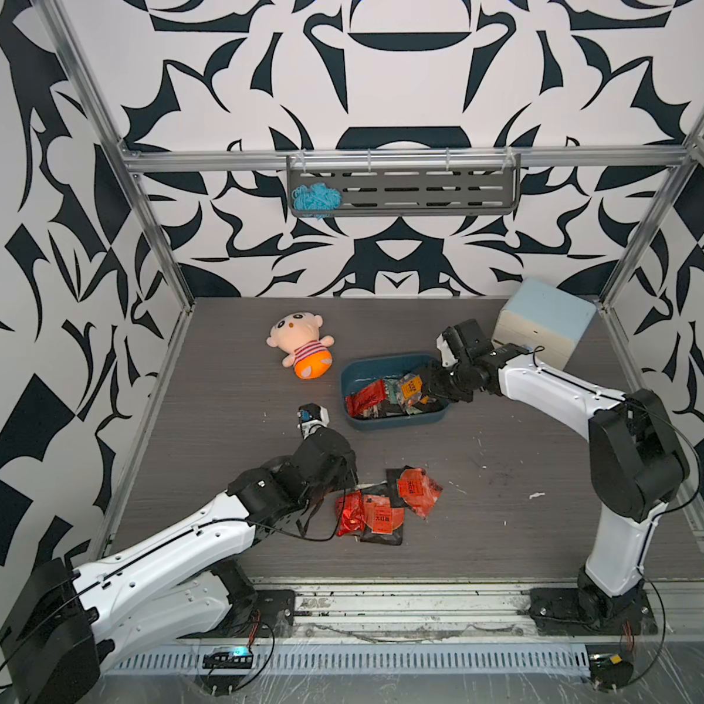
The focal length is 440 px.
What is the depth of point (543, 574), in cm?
79.5
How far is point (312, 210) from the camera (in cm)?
92.6
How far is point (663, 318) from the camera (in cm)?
103.6
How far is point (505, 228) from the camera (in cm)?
110.5
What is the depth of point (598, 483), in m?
0.538
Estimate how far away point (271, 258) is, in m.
1.167
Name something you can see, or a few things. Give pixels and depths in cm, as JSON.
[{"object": "small red tea bag", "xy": [364, 403], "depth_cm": 98.4}, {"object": "plush baby doll toy", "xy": [297, 333], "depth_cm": 104.7}, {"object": "cream blue mini drawer cabinet", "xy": [555, 320], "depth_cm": 100.7}, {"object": "blue scrunchy sponge", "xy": [316, 198], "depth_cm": 92.0}]
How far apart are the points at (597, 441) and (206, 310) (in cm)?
103.6
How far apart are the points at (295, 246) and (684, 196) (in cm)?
90.5
